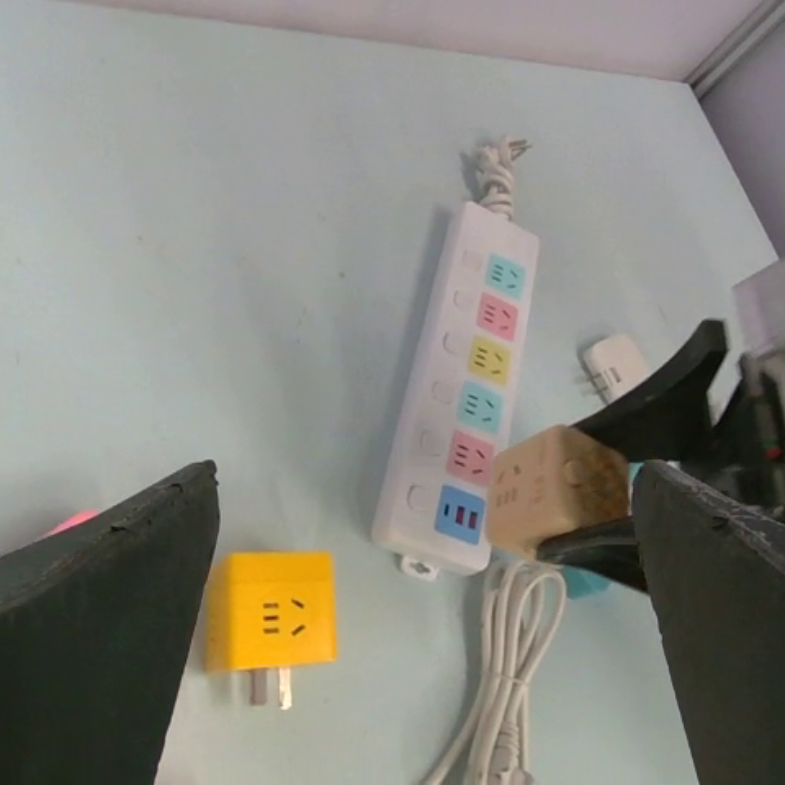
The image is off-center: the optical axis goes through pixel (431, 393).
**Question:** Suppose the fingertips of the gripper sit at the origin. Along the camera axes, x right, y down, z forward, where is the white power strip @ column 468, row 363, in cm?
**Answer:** [2.9, -4.1, 37.7]

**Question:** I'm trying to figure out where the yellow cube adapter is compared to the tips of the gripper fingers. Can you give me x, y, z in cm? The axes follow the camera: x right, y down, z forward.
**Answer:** [-8.3, 8.4, 22.1]

